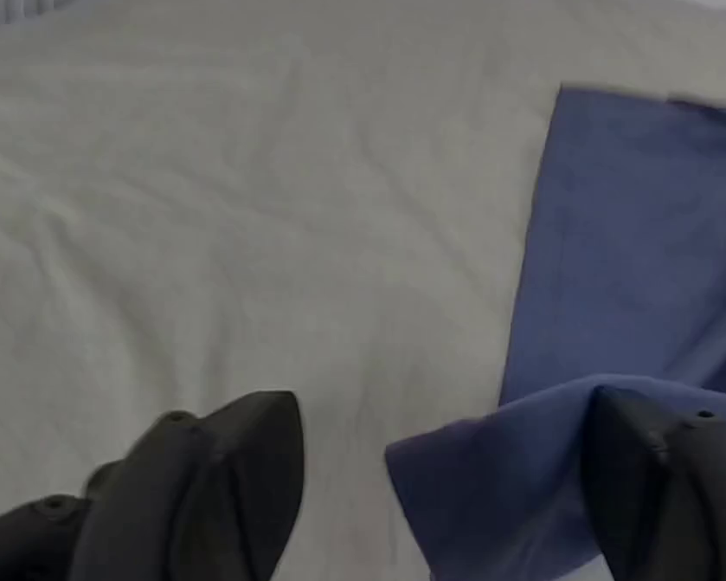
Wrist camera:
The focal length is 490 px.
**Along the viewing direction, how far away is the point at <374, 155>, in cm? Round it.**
roughly 30 centimeters

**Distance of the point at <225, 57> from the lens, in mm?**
roughly 411 millimeters

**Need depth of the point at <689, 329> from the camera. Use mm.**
roughly 175 millimeters

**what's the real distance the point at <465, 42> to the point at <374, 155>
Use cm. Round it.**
roughly 23 centimeters

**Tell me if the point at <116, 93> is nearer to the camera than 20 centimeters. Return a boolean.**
false

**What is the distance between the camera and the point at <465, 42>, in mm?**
roughly 436 millimeters

